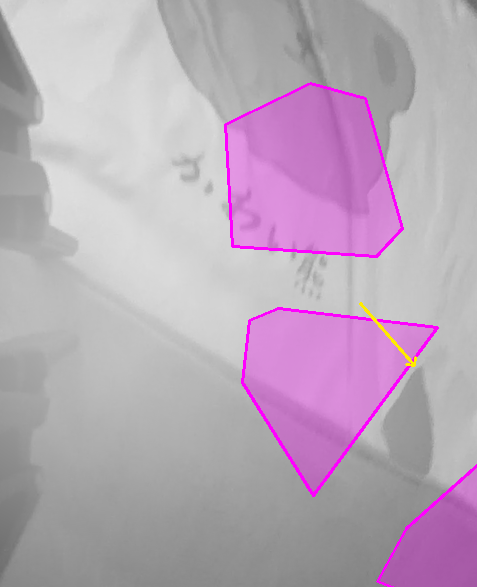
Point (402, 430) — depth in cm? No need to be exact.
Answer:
23 cm.
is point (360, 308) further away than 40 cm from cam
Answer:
No.
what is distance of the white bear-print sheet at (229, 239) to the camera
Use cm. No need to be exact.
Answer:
18 cm.
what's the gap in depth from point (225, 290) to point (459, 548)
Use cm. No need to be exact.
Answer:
8 cm.
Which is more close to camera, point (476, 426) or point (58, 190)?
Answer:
Point (58, 190).
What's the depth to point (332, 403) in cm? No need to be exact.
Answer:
21 cm.
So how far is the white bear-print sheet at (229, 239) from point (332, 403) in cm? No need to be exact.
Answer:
10 cm.
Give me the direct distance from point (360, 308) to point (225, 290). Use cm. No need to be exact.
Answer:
8 cm.
